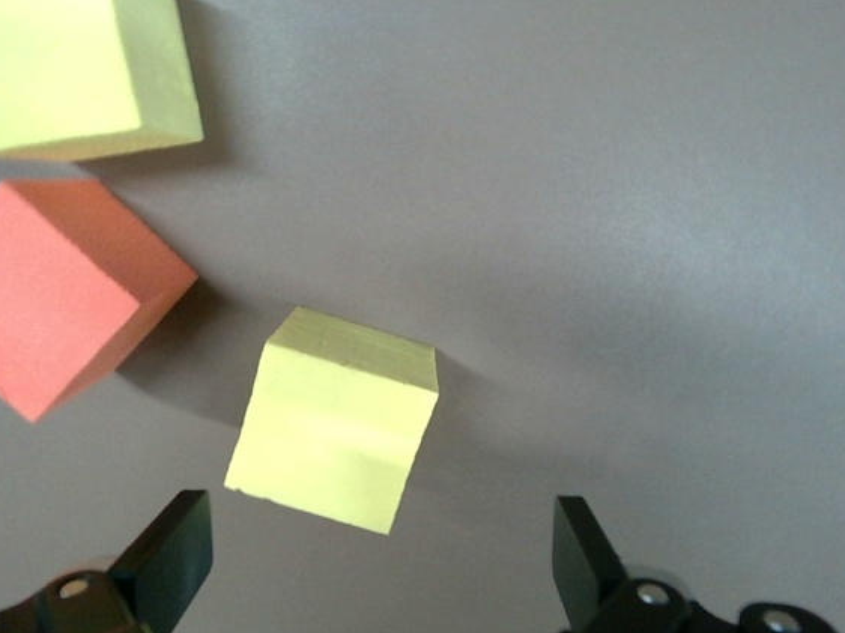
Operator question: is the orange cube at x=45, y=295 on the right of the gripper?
No.

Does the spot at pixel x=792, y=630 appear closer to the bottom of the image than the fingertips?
Yes.

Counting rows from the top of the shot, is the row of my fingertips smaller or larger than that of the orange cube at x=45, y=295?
Larger.

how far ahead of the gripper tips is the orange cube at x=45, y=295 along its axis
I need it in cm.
3.9

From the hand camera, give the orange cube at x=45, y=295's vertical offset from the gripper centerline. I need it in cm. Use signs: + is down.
-6.3

